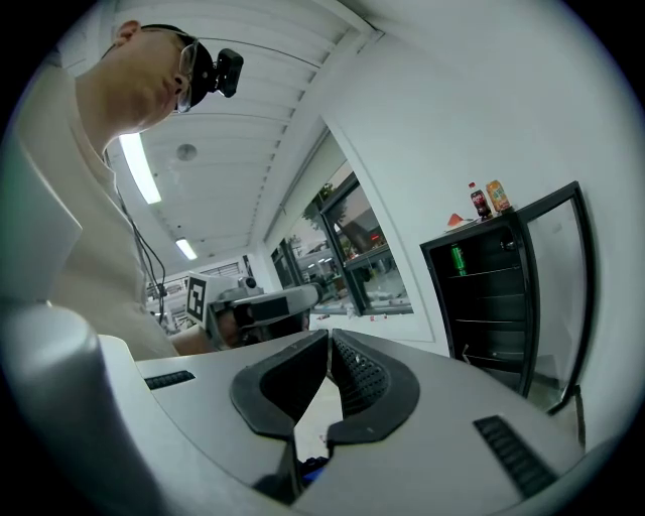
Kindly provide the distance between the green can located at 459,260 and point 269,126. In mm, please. 2288
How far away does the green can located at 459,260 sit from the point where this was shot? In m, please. 0.558
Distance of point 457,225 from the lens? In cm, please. 60.2
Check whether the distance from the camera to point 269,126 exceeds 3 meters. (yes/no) No
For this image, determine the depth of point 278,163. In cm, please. 203.0
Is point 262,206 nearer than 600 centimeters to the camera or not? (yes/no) Yes
